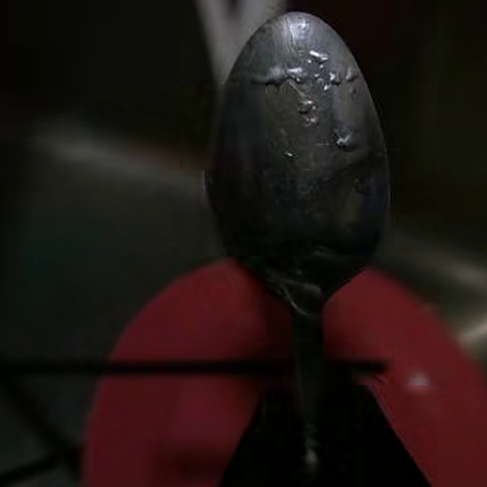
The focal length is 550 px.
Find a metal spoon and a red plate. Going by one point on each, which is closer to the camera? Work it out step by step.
Metal spoon: at (297, 176), depth ≈ 10.8 cm
Red plate: at (163, 438), depth ≈ 22.9 cm
Comparison: 10.8 < 22.9
Answer: metal spoon
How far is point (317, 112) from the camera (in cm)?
11.0
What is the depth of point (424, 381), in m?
0.27
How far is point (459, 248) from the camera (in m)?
0.40
